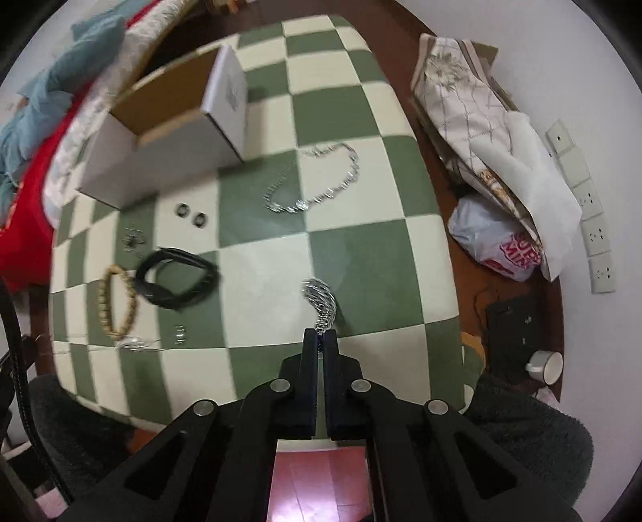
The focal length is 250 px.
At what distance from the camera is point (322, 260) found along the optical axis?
0.186 meters

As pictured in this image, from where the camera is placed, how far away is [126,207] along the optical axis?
0.222 m

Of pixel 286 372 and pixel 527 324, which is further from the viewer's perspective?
pixel 527 324

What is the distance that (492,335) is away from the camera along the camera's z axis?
21.34 inches

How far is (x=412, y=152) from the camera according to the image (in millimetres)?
190

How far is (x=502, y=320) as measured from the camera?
0.540 m

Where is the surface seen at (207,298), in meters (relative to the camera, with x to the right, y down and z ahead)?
(-0.094, 0.021, 0.193)

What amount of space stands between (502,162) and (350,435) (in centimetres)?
54.8

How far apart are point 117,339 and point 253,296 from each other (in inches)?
7.06

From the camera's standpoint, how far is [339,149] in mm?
198

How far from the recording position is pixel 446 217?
622 millimetres

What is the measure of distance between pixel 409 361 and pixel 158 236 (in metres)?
0.254

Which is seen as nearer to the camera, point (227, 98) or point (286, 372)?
point (286, 372)

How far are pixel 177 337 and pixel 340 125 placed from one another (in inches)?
9.64

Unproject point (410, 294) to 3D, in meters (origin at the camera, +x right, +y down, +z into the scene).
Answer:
(0.067, 0.015, 0.175)

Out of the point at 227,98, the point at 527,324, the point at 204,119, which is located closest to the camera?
the point at 204,119

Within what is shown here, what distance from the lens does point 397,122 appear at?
0.196 meters

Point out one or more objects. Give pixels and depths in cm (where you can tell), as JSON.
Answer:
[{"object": "wooden bead bracelet", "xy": [116, 301]}, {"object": "silver chain necklace", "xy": [317, 181]}, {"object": "cup", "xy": [545, 366]}, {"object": "black wristband", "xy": [176, 281], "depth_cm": 19.9}, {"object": "plastic bag", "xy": [493, 241], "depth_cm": 47.6}, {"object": "bunched silver chain", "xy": [319, 297]}]
